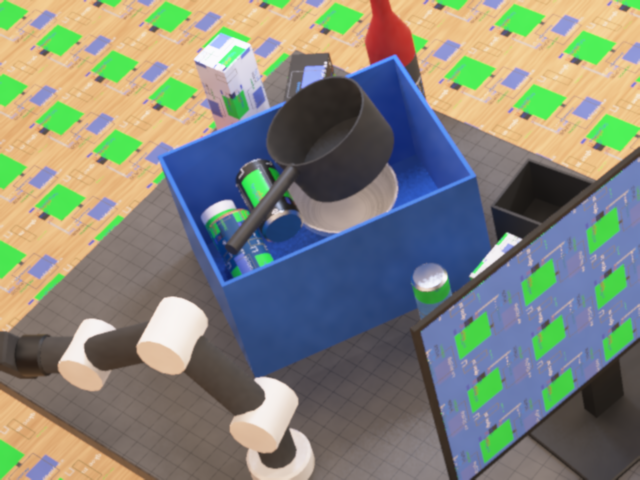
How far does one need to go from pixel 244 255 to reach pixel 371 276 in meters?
0.190

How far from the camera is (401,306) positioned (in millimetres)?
2995

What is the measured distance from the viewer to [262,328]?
2.912 metres

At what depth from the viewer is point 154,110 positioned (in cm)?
463.4

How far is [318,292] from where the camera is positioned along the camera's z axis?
114.37 inches

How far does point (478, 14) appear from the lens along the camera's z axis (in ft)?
15.194

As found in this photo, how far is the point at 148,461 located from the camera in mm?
2921

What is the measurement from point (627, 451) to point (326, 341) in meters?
0.496

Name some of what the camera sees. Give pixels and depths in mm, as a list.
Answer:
- can [254,191]: 2976 mm

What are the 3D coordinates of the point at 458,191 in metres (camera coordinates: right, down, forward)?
(0.200, -0.070, 2.873)

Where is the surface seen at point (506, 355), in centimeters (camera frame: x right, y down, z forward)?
(23.9, 14.8, 254.4)

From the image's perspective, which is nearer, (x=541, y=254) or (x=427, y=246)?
(x=541, y=254)

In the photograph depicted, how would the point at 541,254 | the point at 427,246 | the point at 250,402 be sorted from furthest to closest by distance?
the point at 427,246
the point at 250,402
the point at 541,254

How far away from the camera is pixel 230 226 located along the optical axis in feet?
9.677

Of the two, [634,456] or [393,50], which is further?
[393,50]

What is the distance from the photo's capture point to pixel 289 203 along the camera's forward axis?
295.5cm

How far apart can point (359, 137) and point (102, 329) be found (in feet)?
1.537

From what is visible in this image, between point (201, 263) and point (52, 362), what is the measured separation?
0.317 meters
